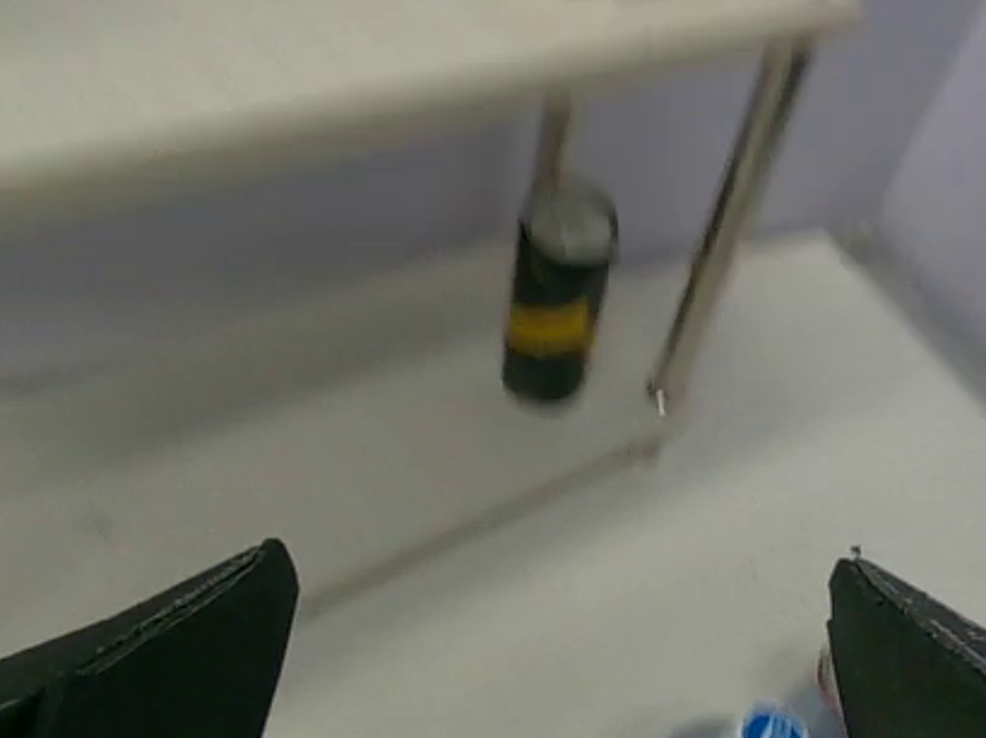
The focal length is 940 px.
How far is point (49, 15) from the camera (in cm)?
29.9
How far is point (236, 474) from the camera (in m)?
0.54
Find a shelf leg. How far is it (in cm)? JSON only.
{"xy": [782, 70], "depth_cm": 45.5}
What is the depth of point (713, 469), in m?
0.70
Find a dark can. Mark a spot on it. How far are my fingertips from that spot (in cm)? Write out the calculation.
Where the fingertips would meet: pixel (557, 575), depth ≈ 14.9 cm
Dark can: pixel (568, 227), depth ≈ 50.7 cm
Ahead = object depth - fingertip depth = 50.7 - 14.9 = 35.8 cm
Right of the fingertips ≈ -0.8 cm
Down from the fingertips ≈ -14.5 cm
Distance = √(ahead² + right² + down²) = √(35.8² + (-0.8)² + (-14.5)²) = 38.6 cm
